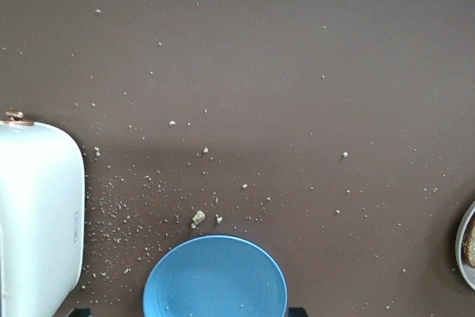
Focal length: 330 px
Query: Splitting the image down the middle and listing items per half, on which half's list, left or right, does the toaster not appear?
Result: right
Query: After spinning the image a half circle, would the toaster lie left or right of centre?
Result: right
